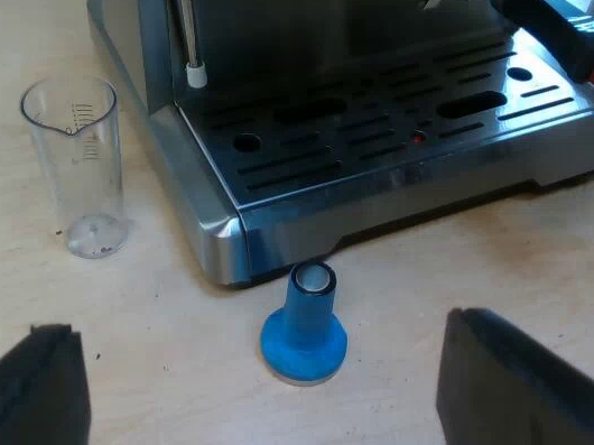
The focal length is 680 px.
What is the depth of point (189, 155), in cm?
43.8
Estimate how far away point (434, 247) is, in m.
0.464
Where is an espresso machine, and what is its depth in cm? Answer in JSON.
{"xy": [325, 98], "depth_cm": 48.5}
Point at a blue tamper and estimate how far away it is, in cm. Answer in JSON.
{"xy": [304, 327], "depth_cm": 36.7}
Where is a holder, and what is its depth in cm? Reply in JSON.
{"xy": [539, 14], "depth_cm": 37.5}
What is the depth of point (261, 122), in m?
0.462
